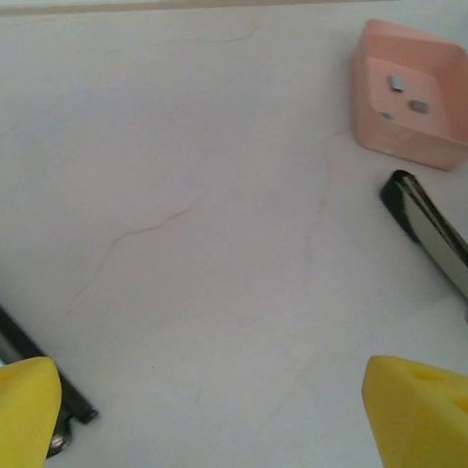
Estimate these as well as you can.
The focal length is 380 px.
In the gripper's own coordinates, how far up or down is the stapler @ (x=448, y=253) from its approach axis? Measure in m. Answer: Down 0.081 m.
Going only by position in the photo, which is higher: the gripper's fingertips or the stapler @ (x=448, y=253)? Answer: The stapler @ (x=448, y=253).
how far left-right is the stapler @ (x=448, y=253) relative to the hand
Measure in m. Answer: Right 0.200 m.
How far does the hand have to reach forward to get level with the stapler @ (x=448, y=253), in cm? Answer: About 21.0 cm.
